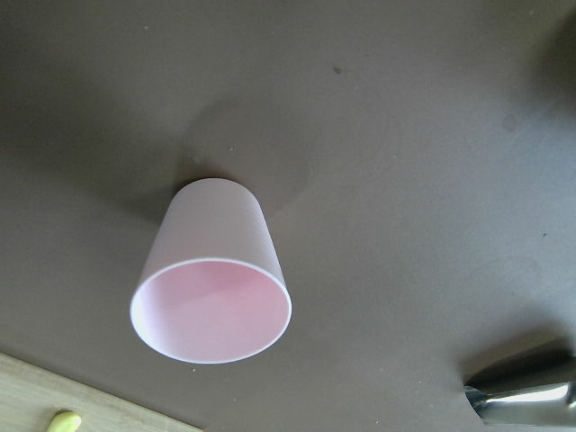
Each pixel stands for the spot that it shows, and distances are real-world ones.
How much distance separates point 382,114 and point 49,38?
173mm

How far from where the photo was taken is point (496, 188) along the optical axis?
0.280 meters

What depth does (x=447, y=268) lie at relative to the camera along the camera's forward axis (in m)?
0.324

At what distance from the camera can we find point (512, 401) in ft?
1.400

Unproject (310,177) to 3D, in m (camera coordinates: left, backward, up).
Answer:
(-0.013, -0.258, 0.023)

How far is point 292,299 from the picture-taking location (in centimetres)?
32.5

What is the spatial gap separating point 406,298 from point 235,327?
6.54 inches

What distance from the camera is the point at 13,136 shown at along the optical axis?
221mm

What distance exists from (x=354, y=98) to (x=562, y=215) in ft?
0.622

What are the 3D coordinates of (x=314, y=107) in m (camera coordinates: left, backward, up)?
(-0.014, -0.230, 0.059)

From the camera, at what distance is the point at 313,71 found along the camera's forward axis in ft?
0.714

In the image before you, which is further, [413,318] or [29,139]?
[413,318]

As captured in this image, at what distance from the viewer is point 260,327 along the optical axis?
0.732 ft

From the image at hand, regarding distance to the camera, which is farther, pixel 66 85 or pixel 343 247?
pixel 343 247

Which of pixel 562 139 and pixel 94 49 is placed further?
pixel 562 139

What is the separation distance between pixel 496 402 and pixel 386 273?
0.234 meters

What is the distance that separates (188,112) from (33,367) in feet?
0.859

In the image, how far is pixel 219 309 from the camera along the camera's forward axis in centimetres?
24.0

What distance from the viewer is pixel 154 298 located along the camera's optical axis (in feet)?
0.703

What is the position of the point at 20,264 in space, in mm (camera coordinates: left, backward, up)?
(177, -274, -33)

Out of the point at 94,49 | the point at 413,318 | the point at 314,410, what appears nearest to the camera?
the point at 94,49

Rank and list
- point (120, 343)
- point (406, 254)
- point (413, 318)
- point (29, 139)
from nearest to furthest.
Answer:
point (29, 139) → point (406, 254) → point (120, 343) → point (413, 318)

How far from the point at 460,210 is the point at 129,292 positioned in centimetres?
24.2
